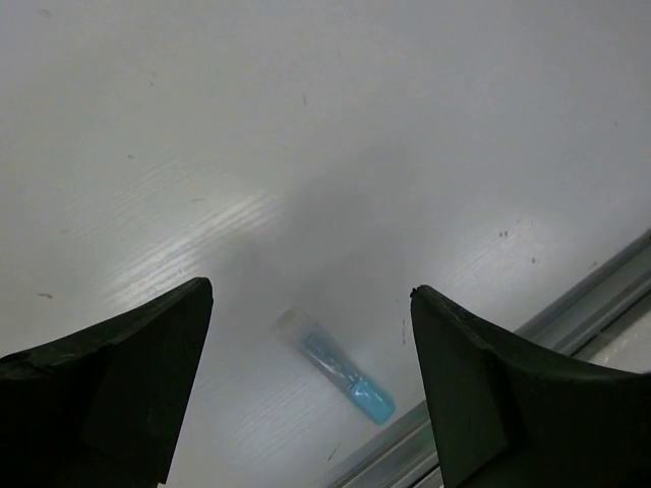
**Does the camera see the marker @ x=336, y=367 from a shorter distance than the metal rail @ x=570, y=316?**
yes

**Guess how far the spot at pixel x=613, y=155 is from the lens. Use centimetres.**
38.6 centimetres

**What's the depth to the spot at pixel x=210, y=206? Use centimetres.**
30.8 centimetres

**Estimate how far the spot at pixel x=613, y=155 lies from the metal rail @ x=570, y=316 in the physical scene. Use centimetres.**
16.4 centimetres

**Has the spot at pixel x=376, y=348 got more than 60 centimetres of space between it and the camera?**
no

